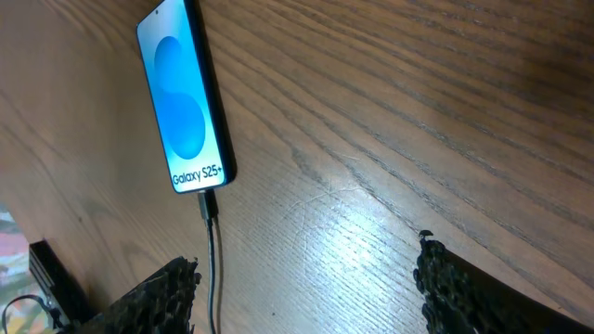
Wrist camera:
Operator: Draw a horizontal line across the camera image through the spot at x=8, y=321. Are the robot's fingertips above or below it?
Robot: above
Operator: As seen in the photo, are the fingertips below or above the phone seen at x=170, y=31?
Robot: below
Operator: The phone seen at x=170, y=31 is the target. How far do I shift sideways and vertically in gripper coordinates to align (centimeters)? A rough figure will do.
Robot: left by 10 cm, up by 7 cm
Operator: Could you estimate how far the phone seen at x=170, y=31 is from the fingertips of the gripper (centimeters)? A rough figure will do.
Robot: 23 cm
